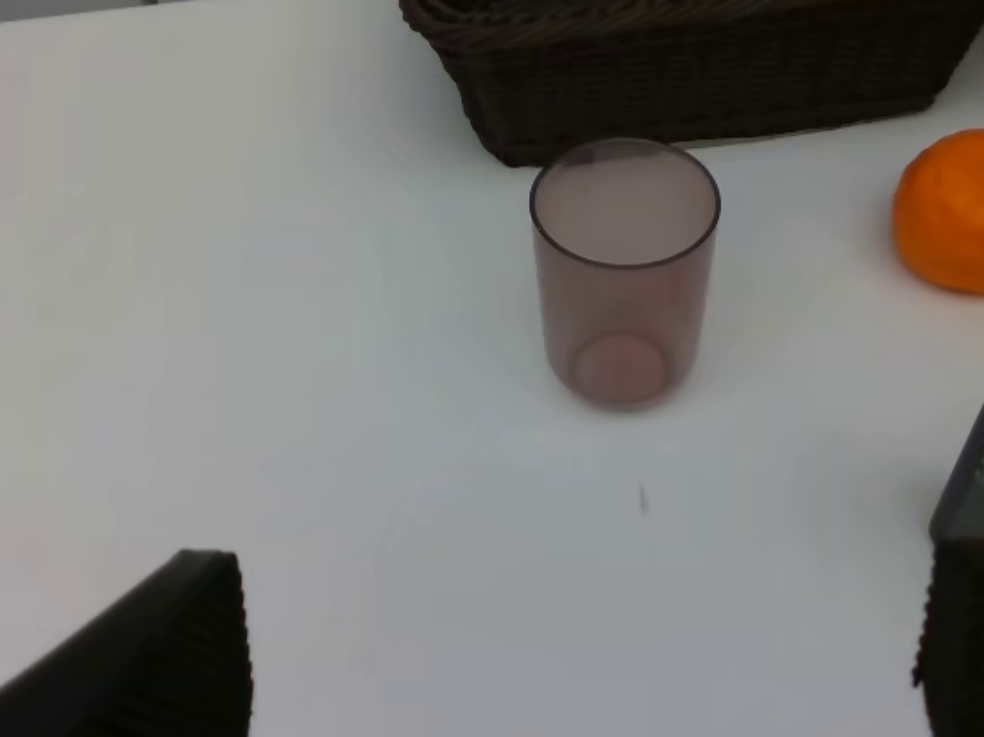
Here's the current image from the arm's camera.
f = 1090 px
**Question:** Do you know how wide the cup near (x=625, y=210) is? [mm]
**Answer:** 64 mm.

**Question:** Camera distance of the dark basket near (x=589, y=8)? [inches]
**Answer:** 18.4 in.

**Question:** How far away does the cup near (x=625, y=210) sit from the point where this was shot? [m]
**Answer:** 0.428 m.

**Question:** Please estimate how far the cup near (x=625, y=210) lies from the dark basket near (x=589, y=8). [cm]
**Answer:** 9.8 cm.

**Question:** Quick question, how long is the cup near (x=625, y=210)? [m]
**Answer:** 0.109 m.

